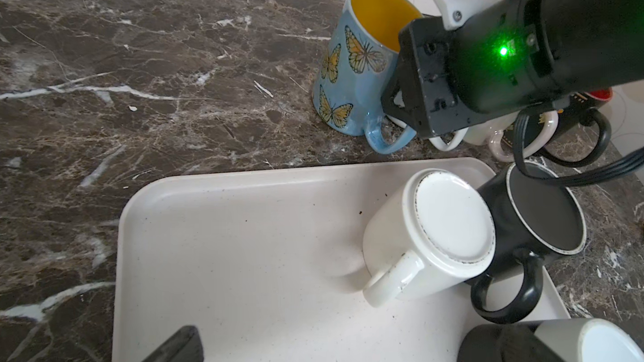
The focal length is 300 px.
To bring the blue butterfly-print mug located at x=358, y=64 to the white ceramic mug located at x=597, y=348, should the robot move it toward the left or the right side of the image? right
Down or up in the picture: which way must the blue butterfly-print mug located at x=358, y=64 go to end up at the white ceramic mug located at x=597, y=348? down
